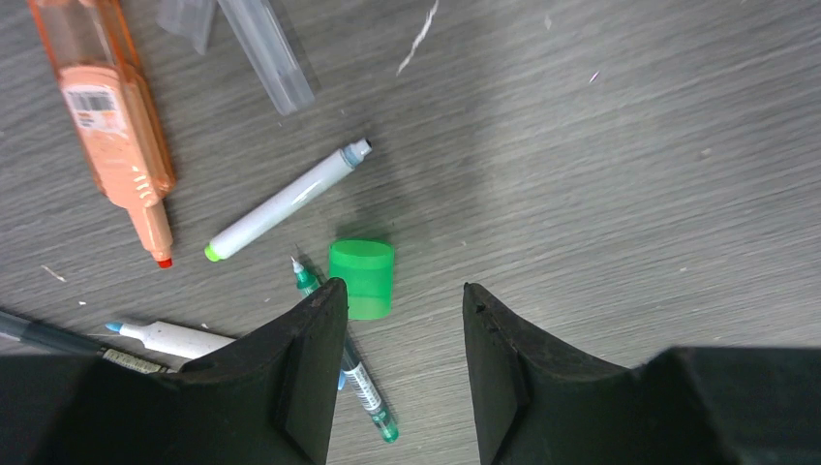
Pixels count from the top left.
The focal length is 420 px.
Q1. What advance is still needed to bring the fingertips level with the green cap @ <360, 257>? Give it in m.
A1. about 0.014 m

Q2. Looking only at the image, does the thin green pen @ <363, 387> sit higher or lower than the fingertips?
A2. lower

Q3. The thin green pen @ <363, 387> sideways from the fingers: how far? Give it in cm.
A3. left: 2.0 cm

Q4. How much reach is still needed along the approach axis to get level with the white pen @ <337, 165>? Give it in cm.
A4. about 3.4 cm

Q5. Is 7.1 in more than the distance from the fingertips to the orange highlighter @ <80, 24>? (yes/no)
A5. yes

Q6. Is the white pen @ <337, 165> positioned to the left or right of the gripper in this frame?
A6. left

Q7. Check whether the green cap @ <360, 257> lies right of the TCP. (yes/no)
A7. no

